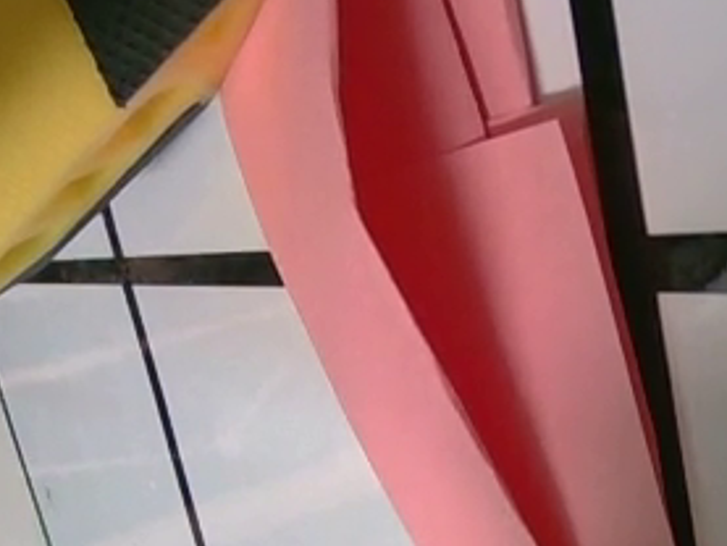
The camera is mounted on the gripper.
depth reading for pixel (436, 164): 8.2 cm
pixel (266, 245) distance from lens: 11.7 cm
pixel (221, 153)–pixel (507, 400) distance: 5.2 cm
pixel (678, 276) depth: 6.7 cm
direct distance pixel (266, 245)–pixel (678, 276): 5.9 cm
